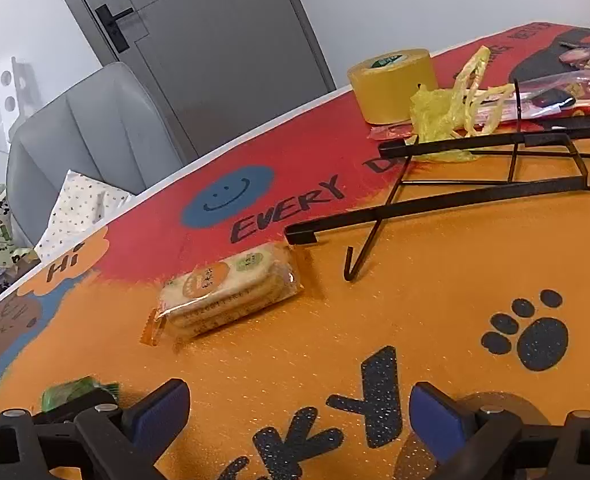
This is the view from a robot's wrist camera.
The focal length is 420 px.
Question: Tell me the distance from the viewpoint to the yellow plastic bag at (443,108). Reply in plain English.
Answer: From where the picture was taken, the yellow plastic bag at (443,108) is about 29.3 centimetres away.

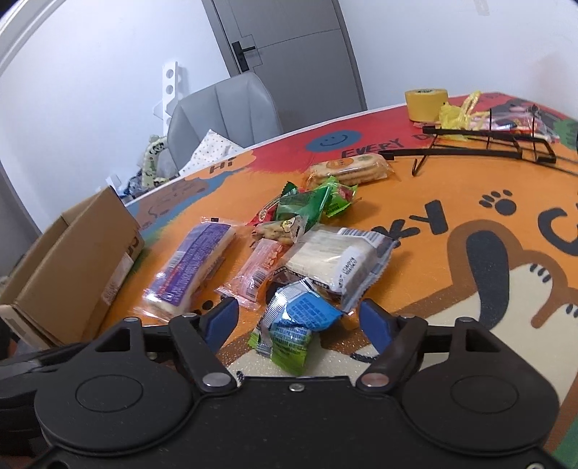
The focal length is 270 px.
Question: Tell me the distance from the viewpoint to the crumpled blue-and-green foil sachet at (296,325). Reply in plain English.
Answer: From where the picture was taken, the crumpled blue-and-green foil sachet at (296,325) is about 15.1 centimetres away.

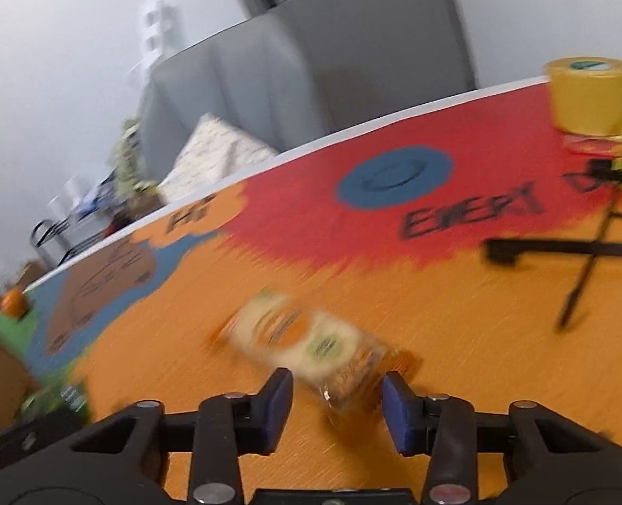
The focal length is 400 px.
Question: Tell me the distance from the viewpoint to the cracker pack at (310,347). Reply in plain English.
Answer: From where the picture was taken, the cracker pack at (310,347) is about 14.9 centimetres away.

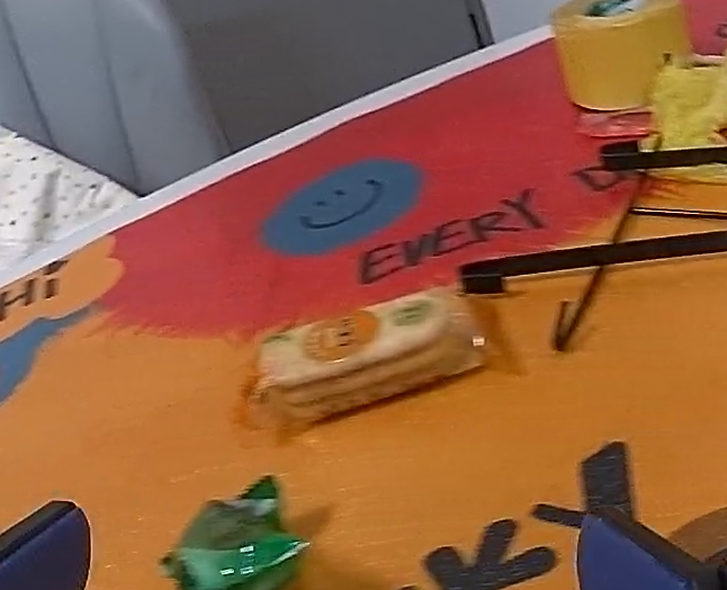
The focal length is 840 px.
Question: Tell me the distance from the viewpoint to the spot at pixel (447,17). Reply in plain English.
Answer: From where the picture was taken, the spot at pixel (447,17) is about 202.7 centimetres away.

